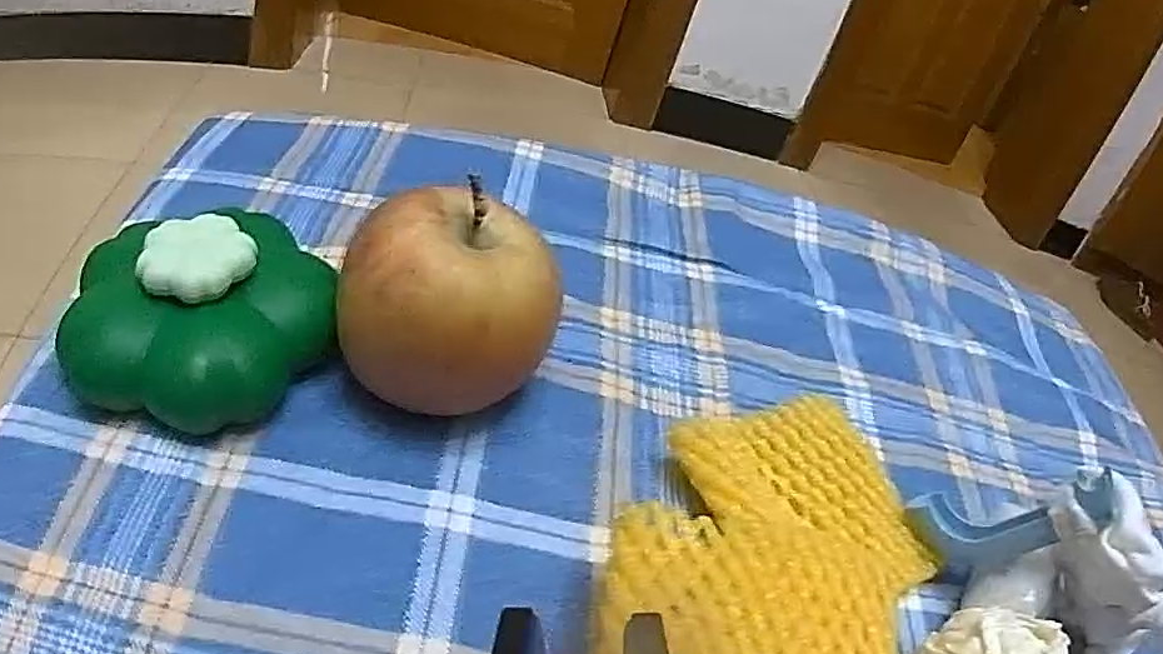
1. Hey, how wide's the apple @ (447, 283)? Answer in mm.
around 65 millimetres
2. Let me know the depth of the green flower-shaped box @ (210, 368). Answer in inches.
around 7.7 inches
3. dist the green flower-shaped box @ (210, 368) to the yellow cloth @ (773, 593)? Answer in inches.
around 6.4 inches
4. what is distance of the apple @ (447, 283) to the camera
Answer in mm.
around 201 millimetres
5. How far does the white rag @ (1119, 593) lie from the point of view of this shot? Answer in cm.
around 20.0 centimetres
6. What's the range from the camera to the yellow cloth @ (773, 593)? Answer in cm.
around 18.4 centimetres
